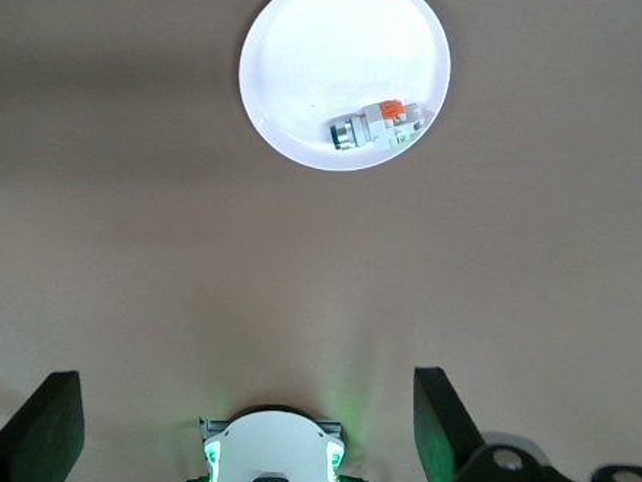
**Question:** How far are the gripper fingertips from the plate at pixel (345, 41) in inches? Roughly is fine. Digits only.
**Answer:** 15

